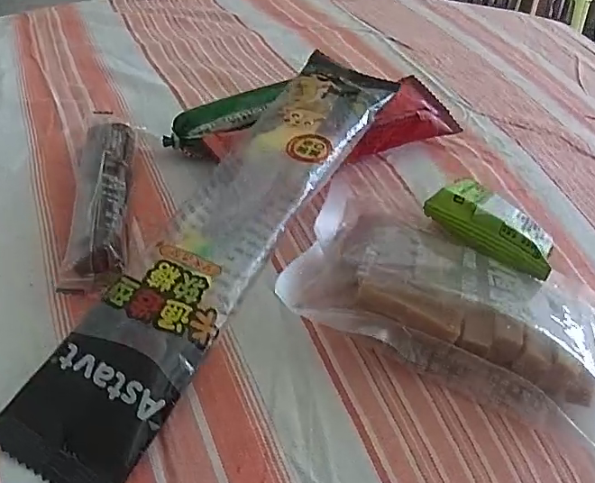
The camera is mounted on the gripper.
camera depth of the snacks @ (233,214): 18.3 cm
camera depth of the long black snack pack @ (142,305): 15.6 cm
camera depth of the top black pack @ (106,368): 14.4 cm
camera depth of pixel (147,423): 13.6 cm
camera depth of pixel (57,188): 21.8 cm
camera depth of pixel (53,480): 12.7 cm
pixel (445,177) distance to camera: 27.2 cm
